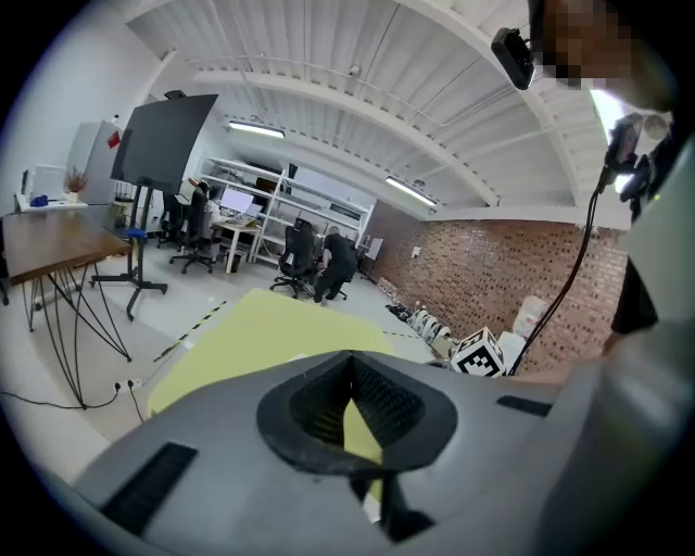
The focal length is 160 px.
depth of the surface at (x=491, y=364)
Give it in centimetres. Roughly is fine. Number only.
18

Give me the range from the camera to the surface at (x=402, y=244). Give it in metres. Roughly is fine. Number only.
4.99

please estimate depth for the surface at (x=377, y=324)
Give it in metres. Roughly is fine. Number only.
2.65

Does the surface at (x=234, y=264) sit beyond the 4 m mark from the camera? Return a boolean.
false

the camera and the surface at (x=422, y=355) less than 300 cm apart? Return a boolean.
true

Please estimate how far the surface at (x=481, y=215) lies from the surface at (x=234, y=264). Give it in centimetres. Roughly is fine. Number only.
445

